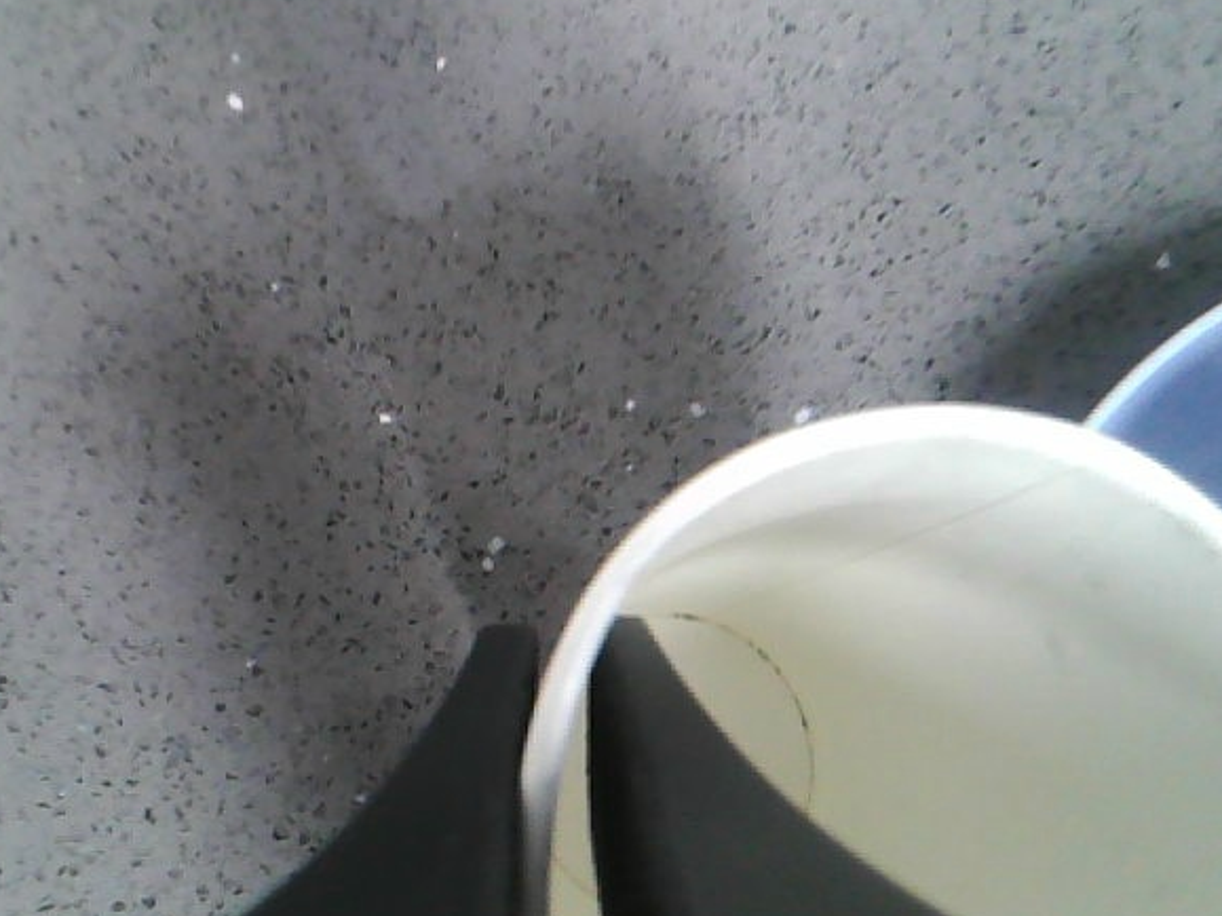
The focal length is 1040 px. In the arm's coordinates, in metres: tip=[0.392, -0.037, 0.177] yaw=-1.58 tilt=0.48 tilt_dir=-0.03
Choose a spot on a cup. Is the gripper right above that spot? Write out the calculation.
Cup: at (967, 625)
Going straight down, the gripper lands at: (565, 691)
Gap right in the image ≈ 0.053 m
Gap up in the image ≈ 0.007 m
Image right, in the arm's axes = (cos(yaw), sin(yaw)) = (cos(-1.58), sin(-1.58)) = (-0.009, -1.000)
Image up, in the arm's axes = (-sin(yaw), cos(yaw)) = (1.000, -0.009)
Move = gap right · image right + gap up · image up = 0.053 · (-0.009, -1.000) + 0.007 · (1.000, -0.009) = (0.007, -0.053) m
New position = tip + move = (0.392, -0.037) + (0.007, -0.053) = (0.399, -0.090) m
Length of the move = √(0.007² + (-0.053)²) = 0.053 m
Lined up (within 0.02 m)? 0.053 ≥ 0.02, so no
